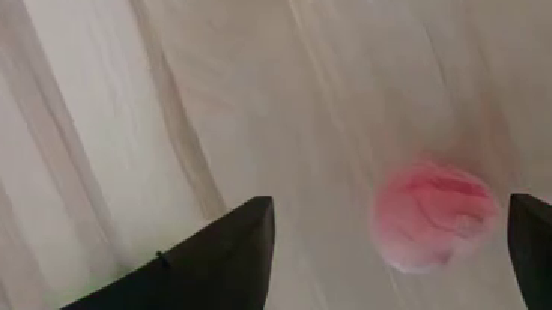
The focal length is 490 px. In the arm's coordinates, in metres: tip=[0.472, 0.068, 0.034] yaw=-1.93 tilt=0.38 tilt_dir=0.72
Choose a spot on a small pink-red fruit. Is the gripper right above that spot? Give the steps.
Small pink-red fruit: pixel (435, 215)
Spot straight below the gripper: (397, 201)
Gap right in the picture ≈ 0.009 m
Gap up in the picture ≈ -0.002 m
Picture right, in the arm's axes = (cos(yaw), sin(yaw)) = (cos(-1.93), sin(-1.93)) = (-0.352, -0.936)
Picture up, in the arm's axes = (-sin(yaw), cos(yaw)) = (0.936, -0.352)
Move = gap right × picture right + gap up × picture up = 0.009 × (-0.352, -0.936) + (-0.002) × (0.936, -0.352) = (-0.005, -0.008) m
New position = tip + move = (0.472, 0.068) + (-0.005, -0.008) = (0.467, 0.060) m
Length of the move = √((-0.005)² + (-0.008)²) = 0.009 m
Lined up (within 0.02 m)? 0.009 < 0.02, so yes
